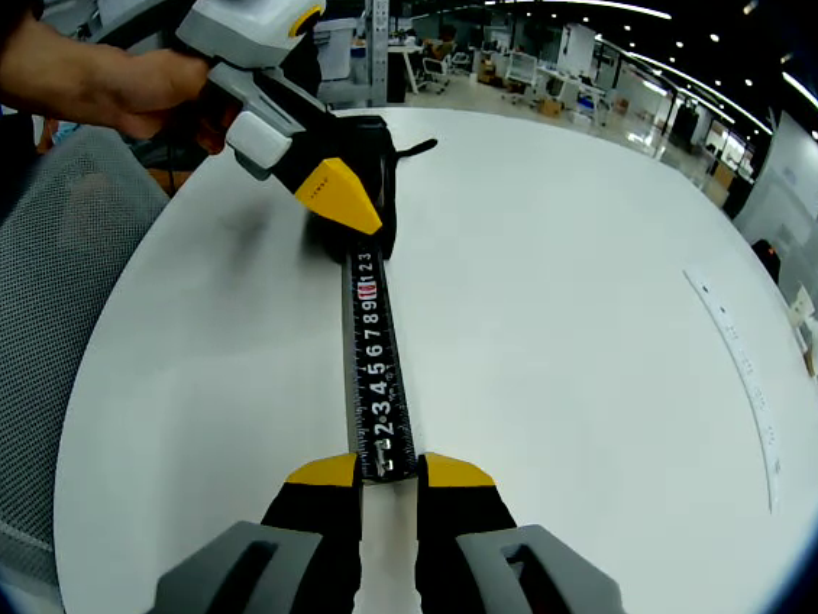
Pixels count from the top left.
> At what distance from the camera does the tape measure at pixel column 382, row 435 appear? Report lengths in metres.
0.115
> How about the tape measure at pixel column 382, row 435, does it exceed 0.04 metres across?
no
